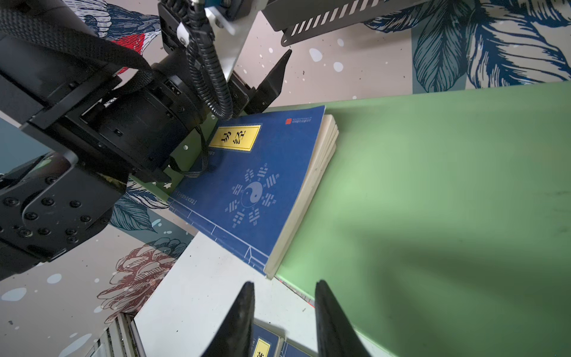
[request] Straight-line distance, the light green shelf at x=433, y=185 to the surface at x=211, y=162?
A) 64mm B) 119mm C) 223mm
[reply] C)
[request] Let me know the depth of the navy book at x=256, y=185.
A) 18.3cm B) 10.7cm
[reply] A)
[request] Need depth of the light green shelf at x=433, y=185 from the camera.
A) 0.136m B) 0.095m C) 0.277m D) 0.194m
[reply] A)
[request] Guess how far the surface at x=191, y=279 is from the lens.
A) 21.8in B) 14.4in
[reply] A)
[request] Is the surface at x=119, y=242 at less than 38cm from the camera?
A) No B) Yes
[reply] A)
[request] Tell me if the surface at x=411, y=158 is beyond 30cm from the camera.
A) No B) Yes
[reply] A)
